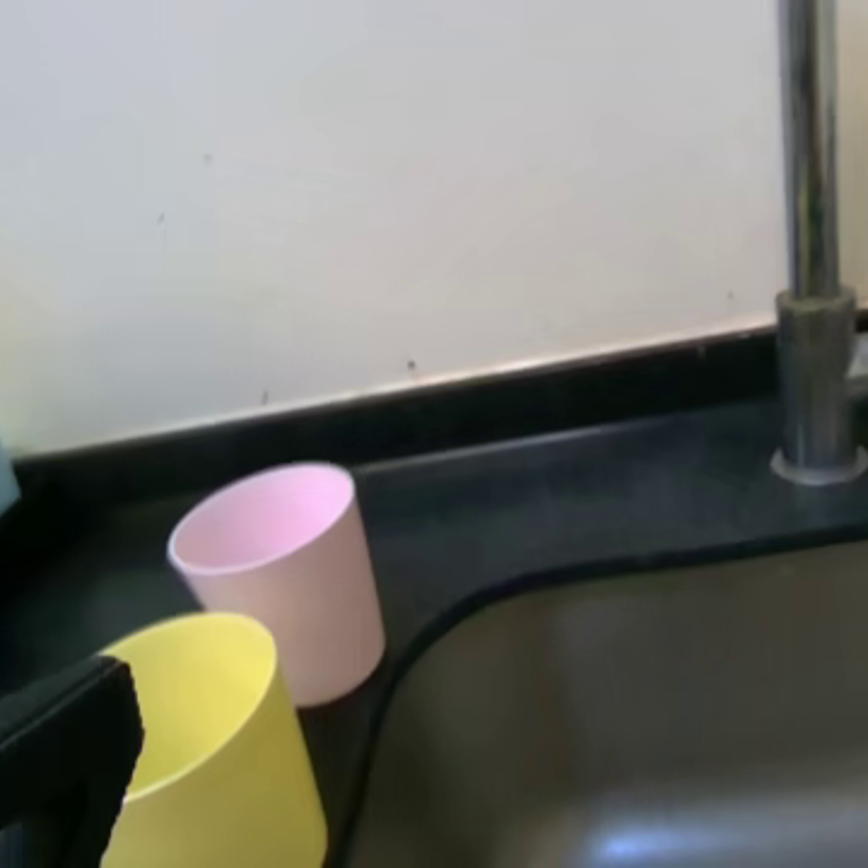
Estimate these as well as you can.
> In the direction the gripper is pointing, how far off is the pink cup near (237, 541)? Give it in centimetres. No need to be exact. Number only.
20
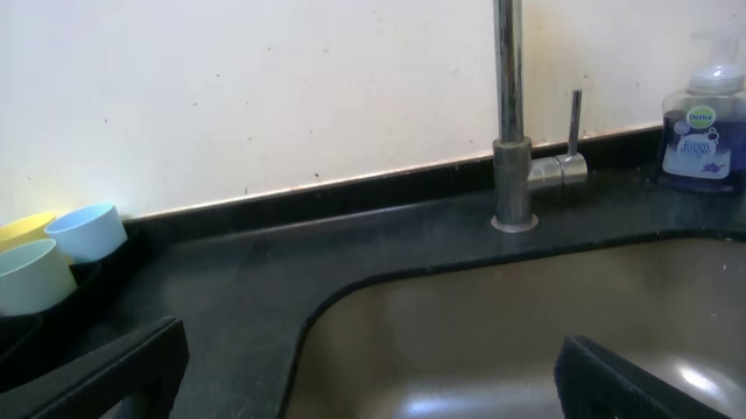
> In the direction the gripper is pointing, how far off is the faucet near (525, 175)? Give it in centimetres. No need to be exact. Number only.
29
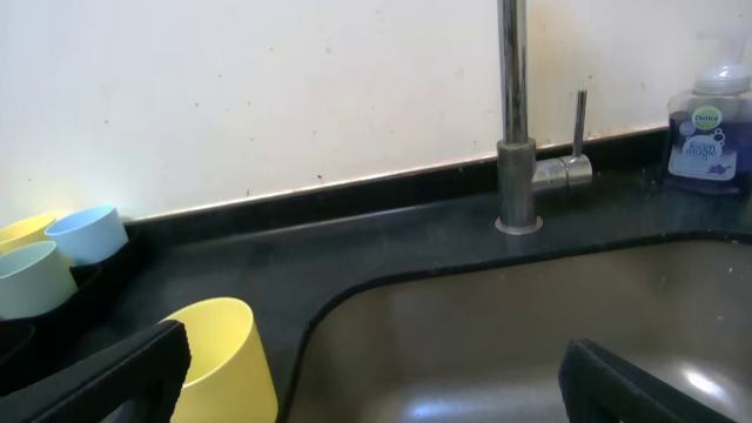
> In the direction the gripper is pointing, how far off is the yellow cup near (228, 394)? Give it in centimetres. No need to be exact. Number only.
6
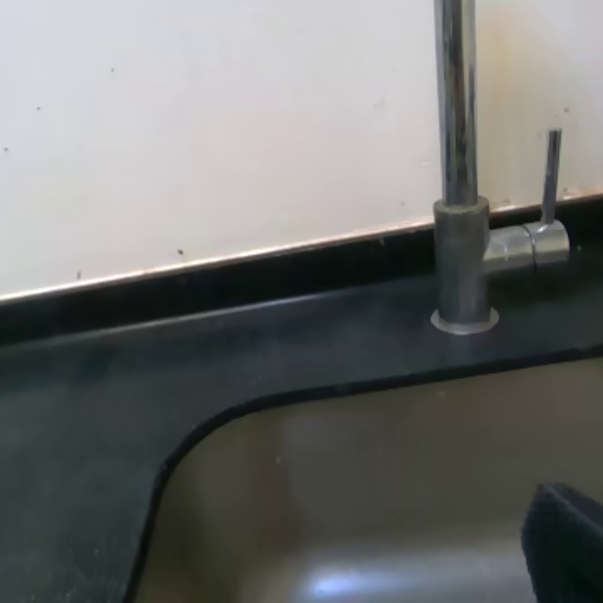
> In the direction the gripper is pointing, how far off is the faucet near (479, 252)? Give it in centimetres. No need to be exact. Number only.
29
